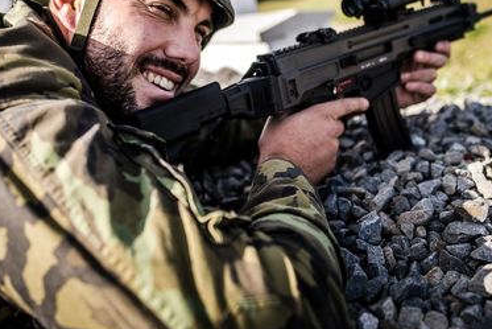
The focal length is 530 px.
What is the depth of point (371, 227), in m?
1.04
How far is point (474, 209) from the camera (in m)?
1.04
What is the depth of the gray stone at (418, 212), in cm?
105.3
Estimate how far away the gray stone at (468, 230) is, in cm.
100.0
